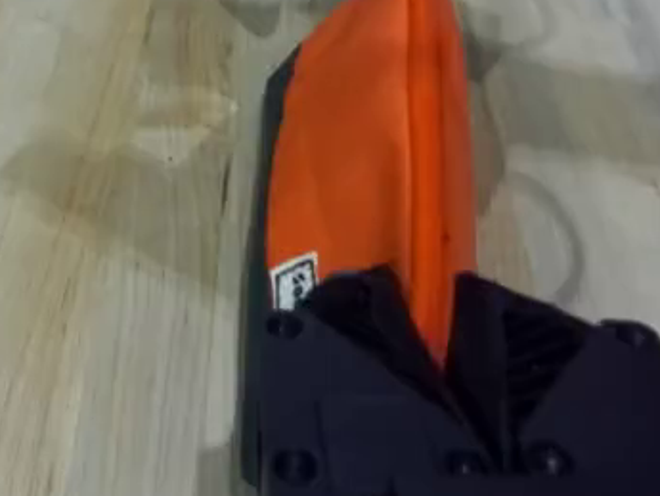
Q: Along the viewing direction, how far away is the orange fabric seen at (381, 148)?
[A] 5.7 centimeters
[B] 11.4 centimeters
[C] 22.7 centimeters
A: [C] 22.7 centimeters
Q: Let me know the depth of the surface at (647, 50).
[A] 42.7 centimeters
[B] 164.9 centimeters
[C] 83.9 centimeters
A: [A] 42.7 centimeters
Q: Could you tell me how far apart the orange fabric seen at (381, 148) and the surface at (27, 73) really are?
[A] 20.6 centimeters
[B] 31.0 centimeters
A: [A] 20.6 centimeters
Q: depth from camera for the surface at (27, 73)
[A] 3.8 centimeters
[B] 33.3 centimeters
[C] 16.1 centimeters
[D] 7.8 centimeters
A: [B] 33.3 centimeters
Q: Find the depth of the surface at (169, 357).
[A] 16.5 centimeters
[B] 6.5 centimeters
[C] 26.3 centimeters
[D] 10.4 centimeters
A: [C] 26.3 centimeters
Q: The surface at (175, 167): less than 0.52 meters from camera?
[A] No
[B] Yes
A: [B] Yes
